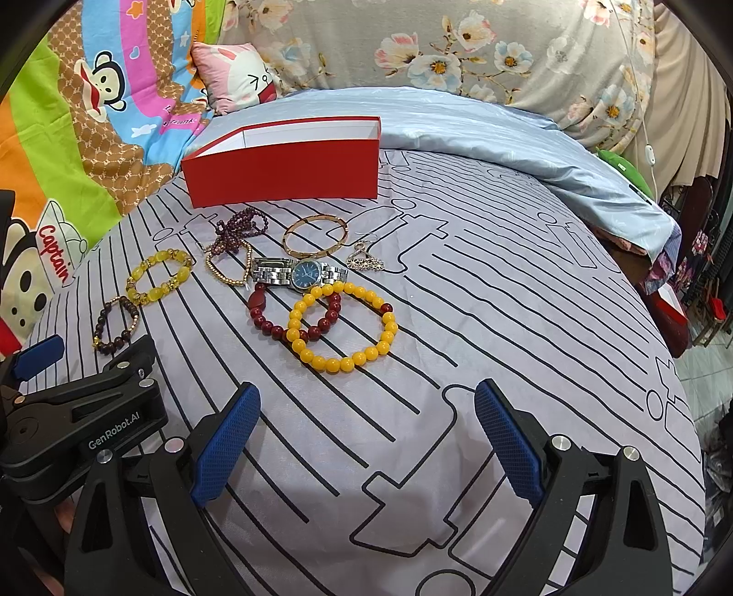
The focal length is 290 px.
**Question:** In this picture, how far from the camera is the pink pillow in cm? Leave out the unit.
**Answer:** 67.2

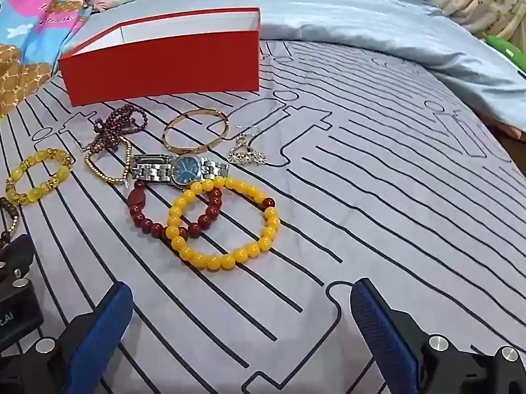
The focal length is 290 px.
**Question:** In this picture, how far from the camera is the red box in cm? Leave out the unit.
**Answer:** 24.8

